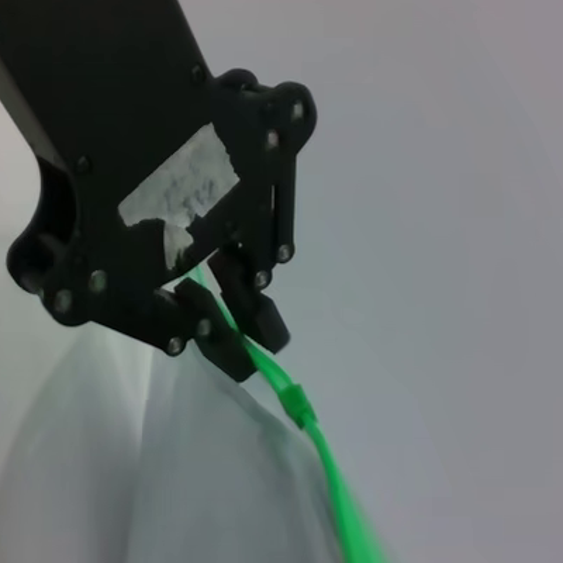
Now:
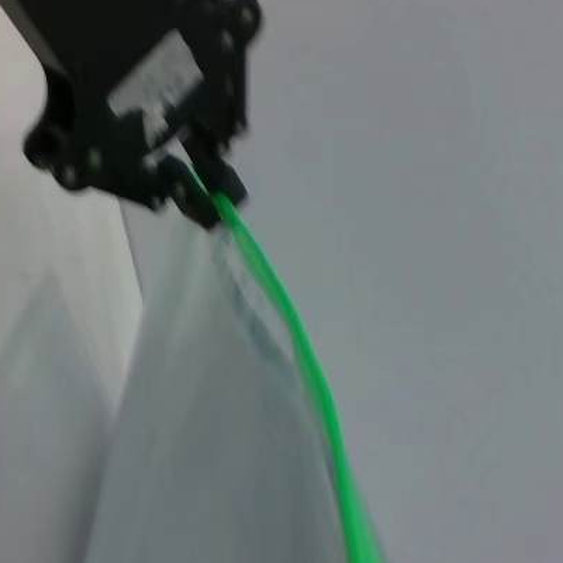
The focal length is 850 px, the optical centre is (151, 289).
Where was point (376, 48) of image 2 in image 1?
[399, 24]
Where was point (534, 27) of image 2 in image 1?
out of view
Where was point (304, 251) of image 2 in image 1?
[327, 237]
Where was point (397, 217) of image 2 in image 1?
[424, 199]
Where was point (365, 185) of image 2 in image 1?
[389, 166]
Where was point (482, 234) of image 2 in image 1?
[514, 215]
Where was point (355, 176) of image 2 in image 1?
[379, 158]
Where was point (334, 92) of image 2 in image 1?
[355, 70]
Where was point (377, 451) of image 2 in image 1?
[408, 443]
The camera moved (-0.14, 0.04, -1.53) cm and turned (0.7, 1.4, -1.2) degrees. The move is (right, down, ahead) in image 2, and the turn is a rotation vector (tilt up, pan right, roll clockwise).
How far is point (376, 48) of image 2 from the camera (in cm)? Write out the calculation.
Match in image 1: (399, 24)
Lens distortion: small
With the camera's turn undone = (399, 24) rotated by (-0.7, -1.4, 1.2) degrees = (381, 42)
Shift in y = 42 − 48 = -6 px, too small to triangulate
Depth ≈ 51.1 cm
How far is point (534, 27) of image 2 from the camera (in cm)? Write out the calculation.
Match in image 1: out of view, so can't triangulate
Depth ≈ 46.5 cm
